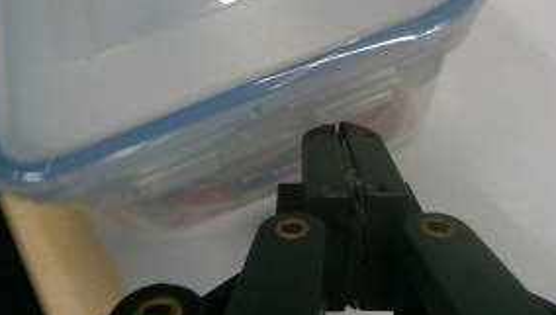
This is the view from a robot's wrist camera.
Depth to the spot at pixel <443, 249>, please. 0.065m from the camera.
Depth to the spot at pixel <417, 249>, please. 0.065m from the camera.
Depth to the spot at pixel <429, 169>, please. 0.146m from the camera.
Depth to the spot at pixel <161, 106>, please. 0.169m from the camera.
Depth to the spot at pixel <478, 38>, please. 0.164m from the camera.
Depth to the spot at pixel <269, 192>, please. 0.151m from the camera.
